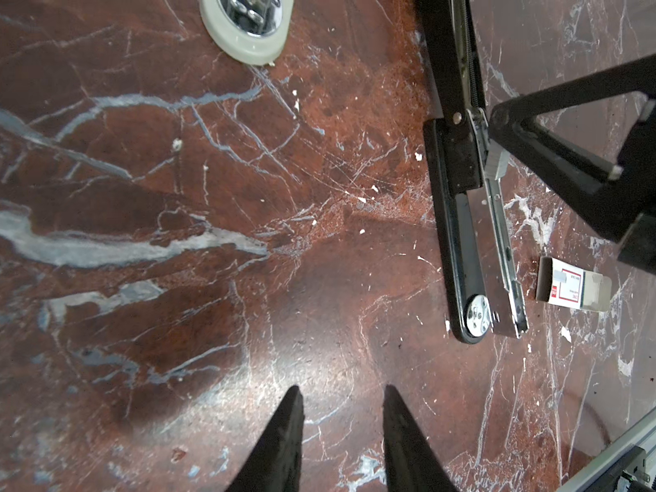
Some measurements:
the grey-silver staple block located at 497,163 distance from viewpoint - 6.4 inches
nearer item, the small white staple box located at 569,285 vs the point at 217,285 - the point at 217,285
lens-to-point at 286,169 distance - 5.5 inches
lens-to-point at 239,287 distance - 5.2 inches
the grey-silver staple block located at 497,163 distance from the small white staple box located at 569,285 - 7.2 inches
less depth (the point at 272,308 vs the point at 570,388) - the point at 272,308
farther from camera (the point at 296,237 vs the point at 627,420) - the point at 627,420
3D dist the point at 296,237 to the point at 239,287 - 1.4 inches
